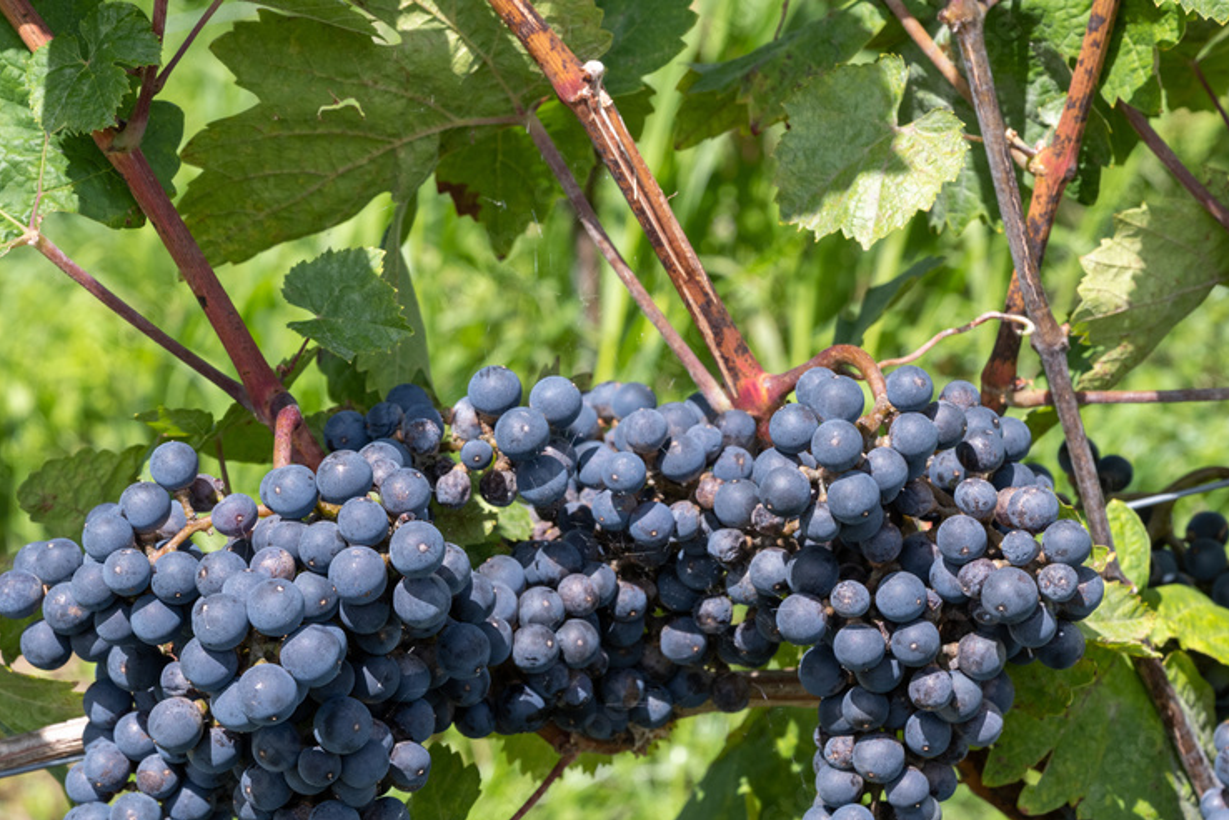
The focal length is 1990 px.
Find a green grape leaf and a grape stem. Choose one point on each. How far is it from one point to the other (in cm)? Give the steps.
Green grape leaf: at (1109, 767), depth ≈ 53.0 cm
Grape stem: at (621, 265), depth ≈ 50.6 cm
Offset in the image plane ≈ 18.3 cm
Depth offset = 53.0 − 50.6 = 2.4 cm
Distance = √(offset in the image plane² + depth offset²) = √(18.3² + 2.4²) = 18.5 cm
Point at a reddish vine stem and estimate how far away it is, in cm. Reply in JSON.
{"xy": [1159, 397], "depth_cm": 52.6}
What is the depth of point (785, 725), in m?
0.603
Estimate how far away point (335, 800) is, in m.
0.458
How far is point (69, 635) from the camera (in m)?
0.462
